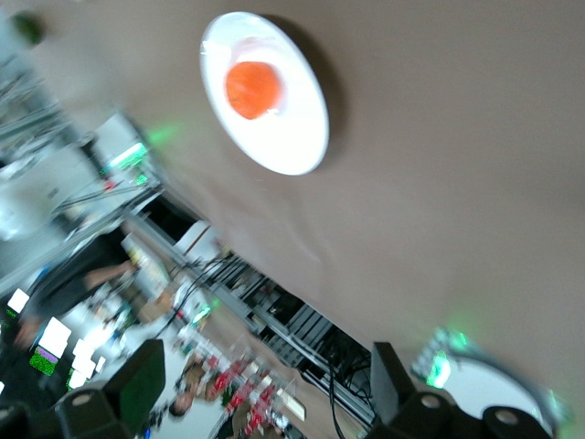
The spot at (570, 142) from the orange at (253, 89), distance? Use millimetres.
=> I get 334 mm.
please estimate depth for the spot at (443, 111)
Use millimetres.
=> It's roughly 337 mm from the lens.
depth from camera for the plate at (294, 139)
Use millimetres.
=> Looks like 494 mm.
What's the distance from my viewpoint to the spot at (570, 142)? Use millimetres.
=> 282 mm or so.
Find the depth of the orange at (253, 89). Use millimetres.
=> About 443 mm.
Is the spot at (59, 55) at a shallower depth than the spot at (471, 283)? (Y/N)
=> N
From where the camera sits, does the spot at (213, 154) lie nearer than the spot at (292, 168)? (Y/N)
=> N
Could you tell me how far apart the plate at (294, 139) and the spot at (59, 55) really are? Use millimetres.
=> Estimated: 896 mm.
